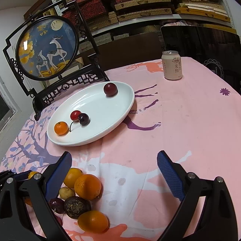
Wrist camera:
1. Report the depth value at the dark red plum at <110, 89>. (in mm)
328 millimeters
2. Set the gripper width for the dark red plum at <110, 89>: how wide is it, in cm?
4.0 centimeters
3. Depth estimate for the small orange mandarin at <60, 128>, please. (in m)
0.265 meters
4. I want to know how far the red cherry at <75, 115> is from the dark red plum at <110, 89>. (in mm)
125 millimeters
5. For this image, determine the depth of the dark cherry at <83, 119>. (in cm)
27.2 centimeters
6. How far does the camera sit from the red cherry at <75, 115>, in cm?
28.8 centimeters
